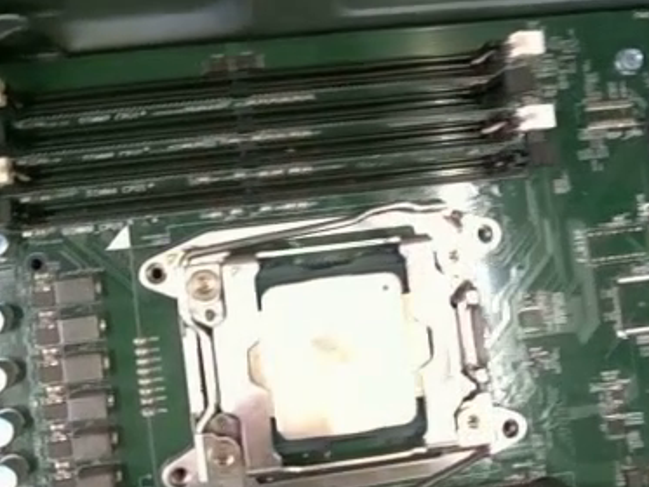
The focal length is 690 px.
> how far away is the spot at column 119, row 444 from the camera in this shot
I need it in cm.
It's 18.4 cm away.
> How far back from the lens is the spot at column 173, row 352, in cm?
Approximately 18.7 cm.
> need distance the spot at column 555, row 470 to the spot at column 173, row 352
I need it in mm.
I get 115 mm.
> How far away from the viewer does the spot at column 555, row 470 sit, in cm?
Maybe 20.3 cm.
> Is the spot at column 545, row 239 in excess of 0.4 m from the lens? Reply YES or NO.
NO
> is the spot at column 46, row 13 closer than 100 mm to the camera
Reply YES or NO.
NO
